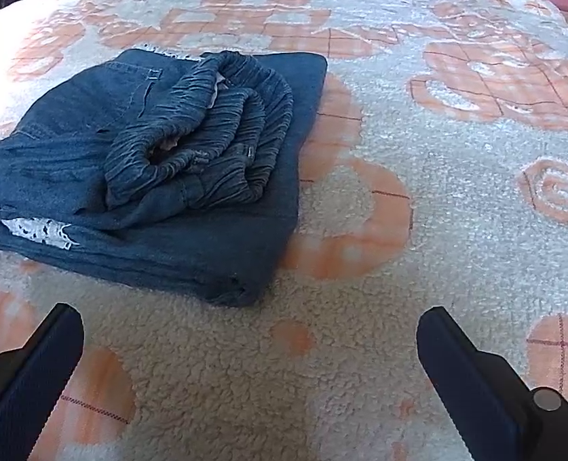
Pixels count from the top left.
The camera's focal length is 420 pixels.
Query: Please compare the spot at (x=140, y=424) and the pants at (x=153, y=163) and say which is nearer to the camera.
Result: spot at (x=140, y=424)
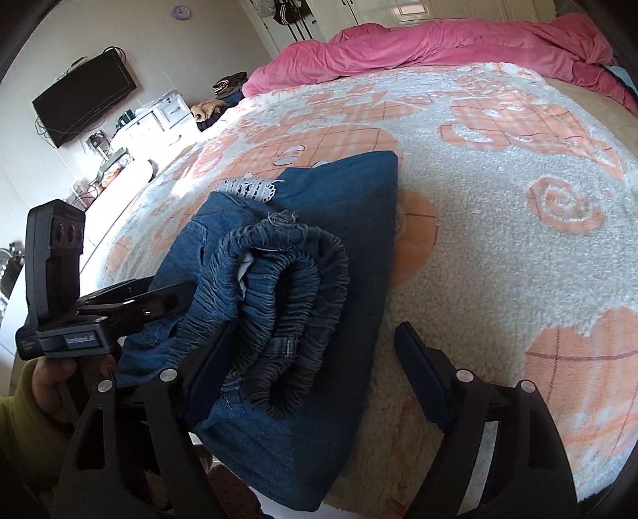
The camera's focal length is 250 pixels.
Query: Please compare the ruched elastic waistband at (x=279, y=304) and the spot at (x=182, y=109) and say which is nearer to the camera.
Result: ruched elastic waistband at (x=279, y=304)
